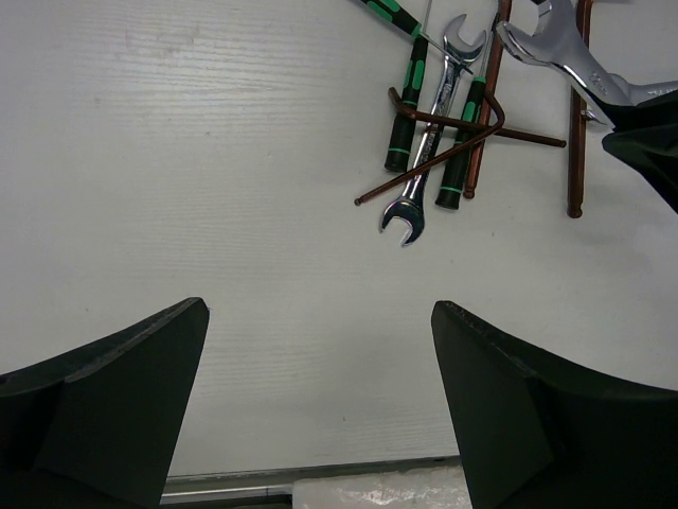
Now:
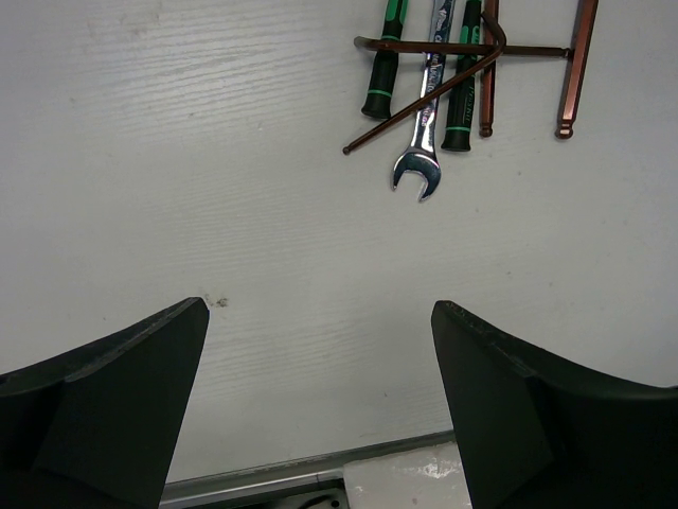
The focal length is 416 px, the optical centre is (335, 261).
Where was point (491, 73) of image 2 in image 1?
[481, 146]
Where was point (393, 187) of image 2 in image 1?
[381, 229]
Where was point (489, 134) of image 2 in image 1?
[472, 196]
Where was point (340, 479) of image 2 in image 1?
[288, 495]
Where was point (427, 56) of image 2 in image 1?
[430, 123]
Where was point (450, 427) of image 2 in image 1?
[399, 457]
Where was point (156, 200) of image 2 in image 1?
[159, 206]
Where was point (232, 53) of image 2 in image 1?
[255, 85]
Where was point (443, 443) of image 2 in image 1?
[390, 472]
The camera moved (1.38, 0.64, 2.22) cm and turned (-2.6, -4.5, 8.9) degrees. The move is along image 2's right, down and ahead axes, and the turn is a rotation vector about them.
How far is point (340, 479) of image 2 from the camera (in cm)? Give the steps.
Match in image 1: (288, 495)
Lens distortion: small
Without the rotation = (288, 495) rotated by (2.6, 4.5, -8.9) degrees = (356, 472)
Shift in x = 356 - 340 = 16 px
Pixels from centre = 356 - 335 = 21 px
Depth = (focal length · move right - pixels from centre · move ahead) / shift = (416 · 1.38 - 21 · 2.22) / 16 = (574.08 - 46.62) / 16 = 527.46 / 16 = 33.0 cm
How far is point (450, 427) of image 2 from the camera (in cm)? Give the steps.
Match in image 1: (399, 457)
Lens distortion: small
Without the rotation = (399, 457) rotated by (2.6, 4.5, -8.9) degrees = (459, 423)
Shift in x = 459 - 450 = 9 px, too small to triangulate
Estimated depth ≈ 32.8 cm
